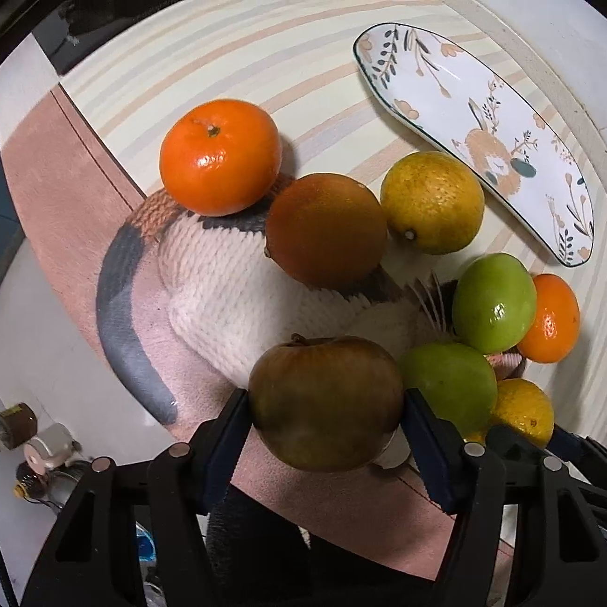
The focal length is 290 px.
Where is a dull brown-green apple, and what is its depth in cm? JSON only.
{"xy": [325, 404], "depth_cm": 9.4}
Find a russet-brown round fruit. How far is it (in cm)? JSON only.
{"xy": [325, 230], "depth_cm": 10.7}
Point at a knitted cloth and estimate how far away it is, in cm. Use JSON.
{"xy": [220, 299], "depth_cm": 14.7}
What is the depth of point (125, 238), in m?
0.134
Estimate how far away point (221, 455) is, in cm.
7.6
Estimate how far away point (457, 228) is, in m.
0.124
